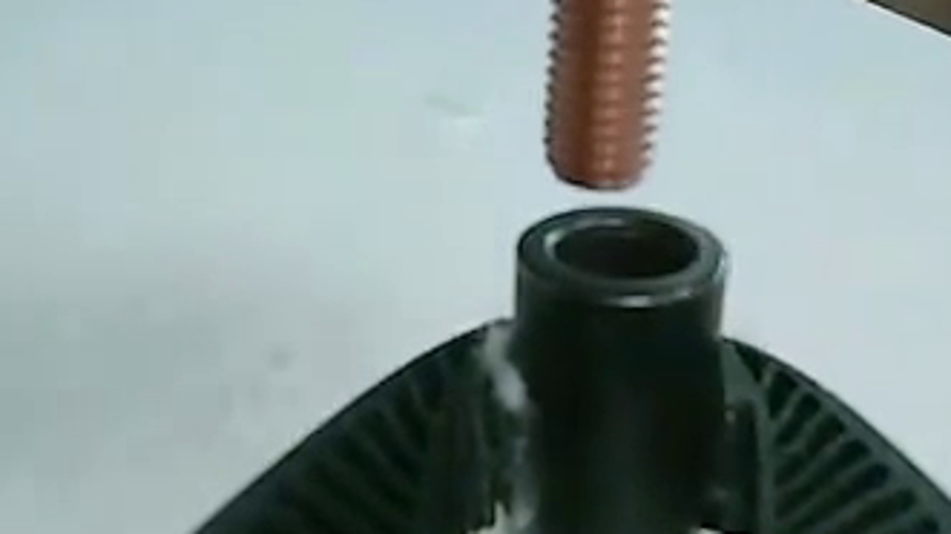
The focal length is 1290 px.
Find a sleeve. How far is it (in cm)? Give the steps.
Pixel: (616, 434)
Edge pixels: (495, 422), (725, 422)
Size in the image = 725 − 495 = 230 px
True size ≈ 2.2 cm
Depth = focal length × true size / size in the image = 1290 × 2.2 / 230 = 12.3 cm
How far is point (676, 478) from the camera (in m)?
0.125
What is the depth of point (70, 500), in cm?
27.0
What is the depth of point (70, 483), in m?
0.273
